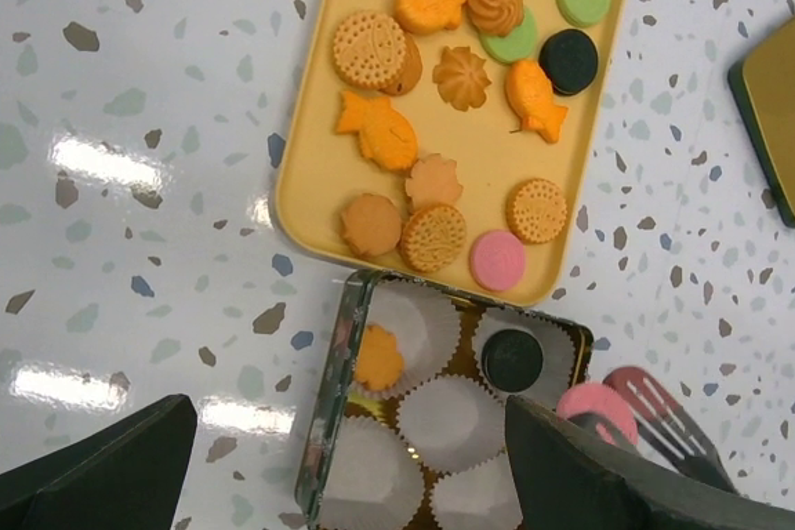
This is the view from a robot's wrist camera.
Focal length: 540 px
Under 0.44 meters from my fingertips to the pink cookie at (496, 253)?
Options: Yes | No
Yes

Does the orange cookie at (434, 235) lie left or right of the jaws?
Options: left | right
right

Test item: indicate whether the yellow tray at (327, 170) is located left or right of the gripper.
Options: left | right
left

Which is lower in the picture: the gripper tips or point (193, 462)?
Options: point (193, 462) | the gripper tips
point (193, 462)

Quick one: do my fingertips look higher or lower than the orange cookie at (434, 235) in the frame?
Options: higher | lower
lower

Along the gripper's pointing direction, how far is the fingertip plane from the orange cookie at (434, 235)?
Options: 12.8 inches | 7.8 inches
7.8 inches

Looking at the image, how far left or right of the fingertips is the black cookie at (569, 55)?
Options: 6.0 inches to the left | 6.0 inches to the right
6.0 inches to the right

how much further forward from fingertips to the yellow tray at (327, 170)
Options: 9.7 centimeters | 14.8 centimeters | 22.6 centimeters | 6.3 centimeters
22.6 centimeters

